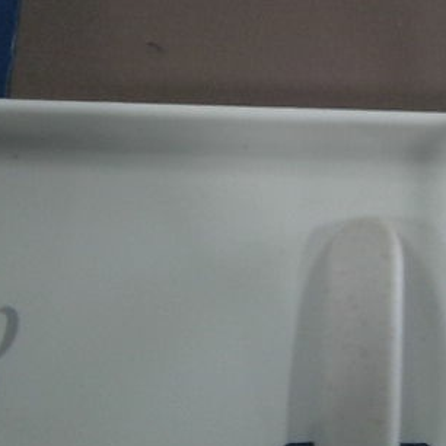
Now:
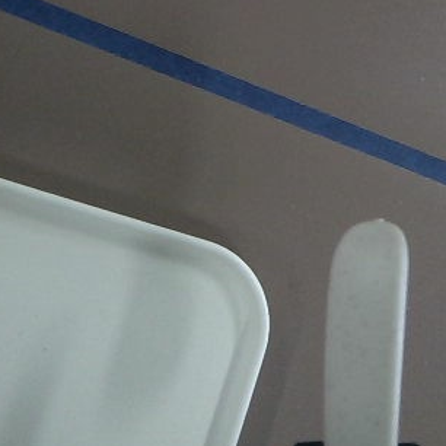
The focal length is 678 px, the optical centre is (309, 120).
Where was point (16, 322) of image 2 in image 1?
[408, 323]
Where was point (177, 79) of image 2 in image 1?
out of view
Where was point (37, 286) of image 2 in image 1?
[418, 261]
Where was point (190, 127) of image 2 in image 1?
out of view
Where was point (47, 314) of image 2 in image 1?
out of view
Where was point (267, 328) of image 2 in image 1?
out of view
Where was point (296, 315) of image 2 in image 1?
out of view
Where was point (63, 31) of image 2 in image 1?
out of view
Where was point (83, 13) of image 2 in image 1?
out of view
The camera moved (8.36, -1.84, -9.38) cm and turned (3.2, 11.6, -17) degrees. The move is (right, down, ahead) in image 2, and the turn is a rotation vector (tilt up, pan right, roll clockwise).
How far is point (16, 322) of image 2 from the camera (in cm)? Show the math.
Match in image 1: (408, 323)
Lens distortion: small
Corrected for the turn = (408, 323) rotated by (-3.2, -11.6, 17) degrees = (202, 365)
Shift in x = 202 - 16 = 186 px
Pixels from centre = 202 - 309 = -107 px
Depth = (focal length × move right - pixels from centre × move ahead) / shift = (678 × 8.36 - (-107) × (-9.38)) / 186 = (5668.08 - 1003.66) / 186 = 4664.42 / 186 = 25.1 cm
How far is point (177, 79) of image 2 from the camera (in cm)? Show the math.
Match in image 1: out of view, so can't triangulate
Estimated depth ≈ 27.8 cm
